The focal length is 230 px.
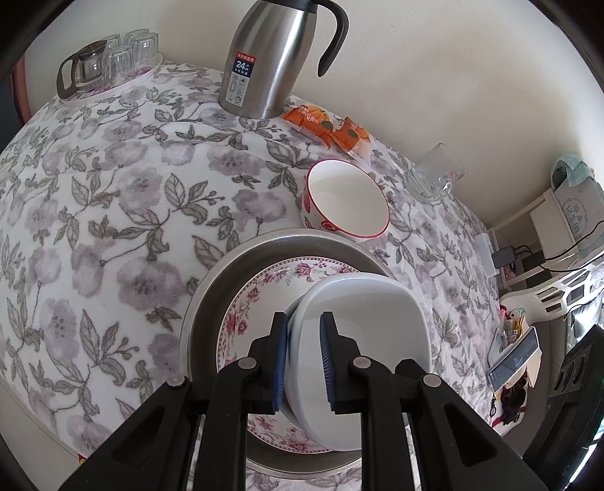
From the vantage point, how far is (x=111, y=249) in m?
0.19

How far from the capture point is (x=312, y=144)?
1.198 ft

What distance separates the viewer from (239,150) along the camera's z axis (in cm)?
30.6

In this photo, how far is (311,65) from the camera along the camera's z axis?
1.210ft

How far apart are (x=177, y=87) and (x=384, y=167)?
455 millimetres

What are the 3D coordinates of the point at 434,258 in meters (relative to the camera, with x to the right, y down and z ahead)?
(0.234, -0.004, 0.360)

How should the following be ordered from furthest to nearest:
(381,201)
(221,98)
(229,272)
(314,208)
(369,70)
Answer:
(369,70) > (221,98) > (381,201) > (314,208) > (229,272)

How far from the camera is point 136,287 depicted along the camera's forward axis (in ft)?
0.64

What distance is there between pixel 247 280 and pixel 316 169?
163 mm

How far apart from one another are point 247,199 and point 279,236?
10.1 centimetres

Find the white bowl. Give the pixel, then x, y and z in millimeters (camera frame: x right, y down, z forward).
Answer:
(362, 321), at (45, 44, 159)

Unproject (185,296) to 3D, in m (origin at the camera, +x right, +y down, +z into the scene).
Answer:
(-0.117, 0.037, 0.213)

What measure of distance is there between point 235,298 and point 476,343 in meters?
0.47

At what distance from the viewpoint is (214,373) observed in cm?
14.9

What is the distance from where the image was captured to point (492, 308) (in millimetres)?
424

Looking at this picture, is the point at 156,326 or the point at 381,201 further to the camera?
the point at 381,201

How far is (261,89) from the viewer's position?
29.3 cm

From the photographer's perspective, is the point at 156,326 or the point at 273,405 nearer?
the point at 273,405
